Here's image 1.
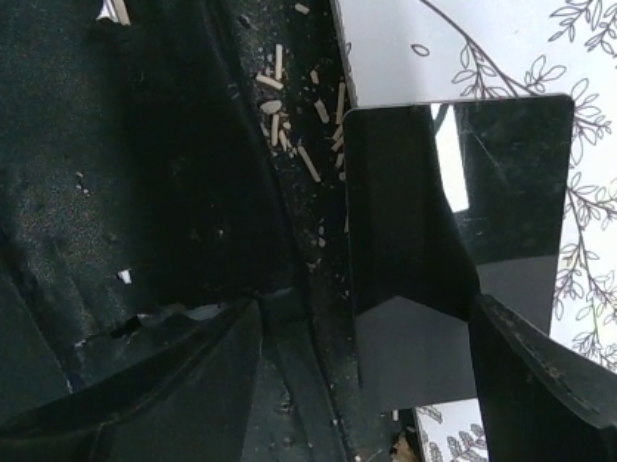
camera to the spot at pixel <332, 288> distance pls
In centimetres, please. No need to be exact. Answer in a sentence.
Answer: The photo places the spot at pixel <332, 288> at a depth of 17 centimetres.
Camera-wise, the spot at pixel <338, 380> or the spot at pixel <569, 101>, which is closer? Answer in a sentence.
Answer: For the spot at pixel <338, 380> versus the spot at pixel <569, 101>, closer to the camera is the spot at pixel <569, 101>.
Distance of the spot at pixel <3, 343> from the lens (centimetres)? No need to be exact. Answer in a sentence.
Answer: The spot at pixel <3, 343> appears at a camera distance of 15 centimetres.
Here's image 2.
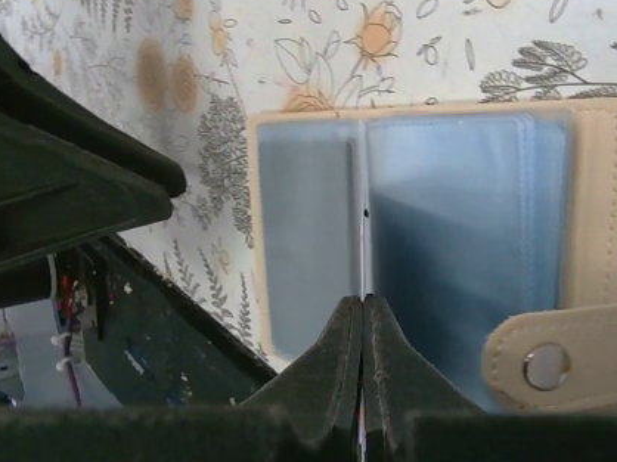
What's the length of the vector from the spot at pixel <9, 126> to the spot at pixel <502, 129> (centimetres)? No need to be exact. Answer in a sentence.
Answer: The spot at pixel <502, 129> lies at a distance from the spot at pixel <9, 126> of about 18 centimetres.
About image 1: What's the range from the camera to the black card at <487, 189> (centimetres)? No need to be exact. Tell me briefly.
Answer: The depth of the black card at <487, 189> is 14 centimetres.
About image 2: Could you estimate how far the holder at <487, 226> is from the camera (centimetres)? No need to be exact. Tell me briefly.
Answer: The depth of the holder at <487, 226> is 15 centimetres.
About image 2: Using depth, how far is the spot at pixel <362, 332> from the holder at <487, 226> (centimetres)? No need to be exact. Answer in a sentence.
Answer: distance from the spot at pixel <362, 332> to the holder at <487, 226> is roughly 6 centimetres
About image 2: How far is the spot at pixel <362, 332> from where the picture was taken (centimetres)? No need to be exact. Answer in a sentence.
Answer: The distance between the lens and the spot at pixel <362, 332> is 11 centimetres.
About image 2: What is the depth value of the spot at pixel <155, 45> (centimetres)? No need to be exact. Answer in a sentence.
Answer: Relative to the camera, the spot at pixel <155, 45> sits at a depth of 32 centimetres.
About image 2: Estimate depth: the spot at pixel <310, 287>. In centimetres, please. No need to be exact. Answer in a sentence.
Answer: The distance from the camera to the spot at pixel <310, 287> comes out to 22 centimetres.
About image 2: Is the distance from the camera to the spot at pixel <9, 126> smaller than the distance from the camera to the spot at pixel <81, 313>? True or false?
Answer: true
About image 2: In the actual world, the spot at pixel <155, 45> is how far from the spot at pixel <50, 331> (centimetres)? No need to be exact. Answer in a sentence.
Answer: From the spot at pixel <155, 45> to the spot at pixel <50, 331> it is 41 centimetres.
